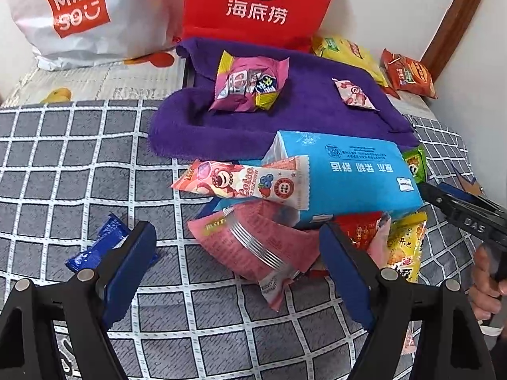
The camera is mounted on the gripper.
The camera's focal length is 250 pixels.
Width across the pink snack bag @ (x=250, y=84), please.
81 mm

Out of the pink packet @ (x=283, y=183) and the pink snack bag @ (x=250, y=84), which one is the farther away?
The pink snack bag

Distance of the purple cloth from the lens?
220 mm

